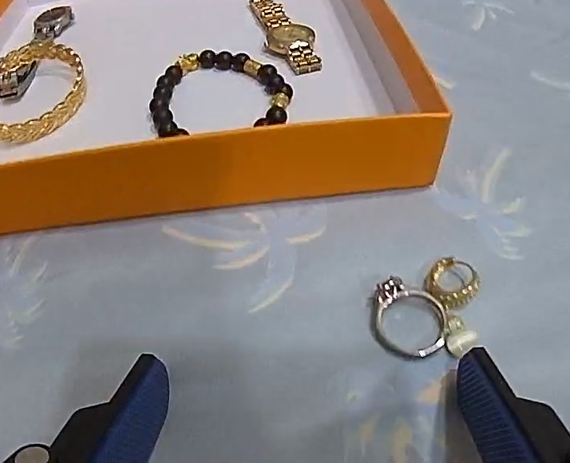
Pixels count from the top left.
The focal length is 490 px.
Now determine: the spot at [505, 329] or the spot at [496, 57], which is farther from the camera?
spot at [496, 57]
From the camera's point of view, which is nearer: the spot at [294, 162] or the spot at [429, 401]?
spot at [429, 401]
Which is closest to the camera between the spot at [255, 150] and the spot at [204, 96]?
spot at [255, 150]
